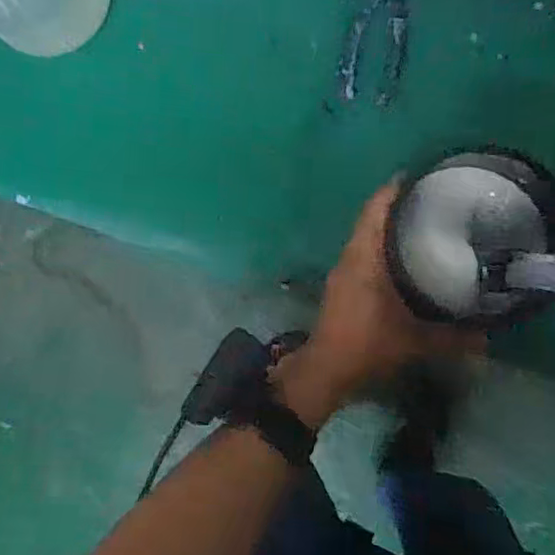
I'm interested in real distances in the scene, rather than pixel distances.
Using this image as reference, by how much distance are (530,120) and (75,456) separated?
18.50 inches

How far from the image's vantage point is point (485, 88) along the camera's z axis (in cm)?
51.9

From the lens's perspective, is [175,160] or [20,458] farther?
[175,160]

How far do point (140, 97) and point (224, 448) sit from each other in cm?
31.0

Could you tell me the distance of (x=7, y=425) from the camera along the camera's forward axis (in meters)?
0.463

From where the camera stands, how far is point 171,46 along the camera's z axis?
1.703 ft

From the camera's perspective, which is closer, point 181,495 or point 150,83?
point 181,495

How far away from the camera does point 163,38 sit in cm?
51.8

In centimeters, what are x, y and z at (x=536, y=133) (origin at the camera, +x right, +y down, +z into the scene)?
(22.0, -12.6, 51.3)

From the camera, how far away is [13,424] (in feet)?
1.527

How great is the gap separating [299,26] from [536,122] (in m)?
0.221

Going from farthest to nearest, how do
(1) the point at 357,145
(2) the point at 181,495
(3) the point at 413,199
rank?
(1) the point at 357,145
(3) the point at 413,199
(2) the point at 181,495

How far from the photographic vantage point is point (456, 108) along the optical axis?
1.687 ft

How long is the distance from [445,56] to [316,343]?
283 millimetres

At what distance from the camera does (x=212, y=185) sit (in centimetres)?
51.6

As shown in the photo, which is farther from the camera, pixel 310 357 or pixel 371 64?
pixel 371 64

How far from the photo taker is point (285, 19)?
0.514 meters

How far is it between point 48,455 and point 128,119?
290mm

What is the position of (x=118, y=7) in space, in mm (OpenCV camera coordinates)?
(-144, -246, 512)

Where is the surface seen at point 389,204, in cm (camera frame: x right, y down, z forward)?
(8.0, -5.5, 43.3)

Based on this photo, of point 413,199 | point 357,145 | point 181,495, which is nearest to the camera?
point 181,495

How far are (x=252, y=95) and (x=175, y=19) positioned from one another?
0.101 m

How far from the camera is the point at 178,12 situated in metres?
0.518
